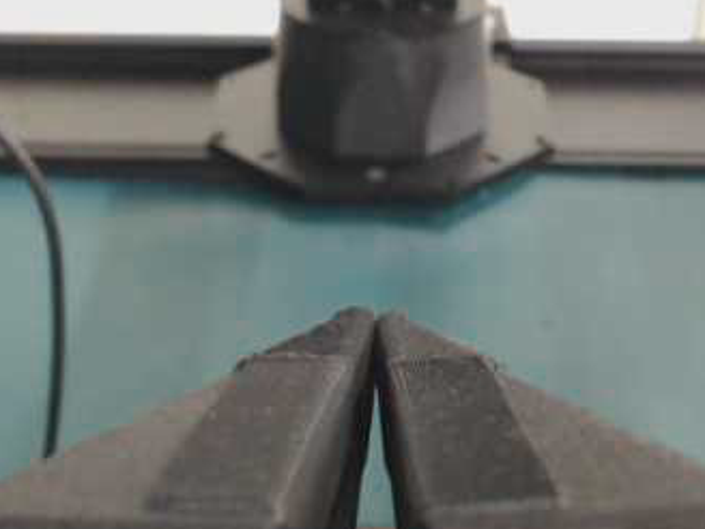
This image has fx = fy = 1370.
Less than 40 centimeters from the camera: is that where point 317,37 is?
No
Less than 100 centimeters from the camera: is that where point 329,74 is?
Yes
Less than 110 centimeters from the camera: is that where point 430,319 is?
Yes
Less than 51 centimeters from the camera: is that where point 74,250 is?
No
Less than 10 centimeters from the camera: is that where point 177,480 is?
Yes
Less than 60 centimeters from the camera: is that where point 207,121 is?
No
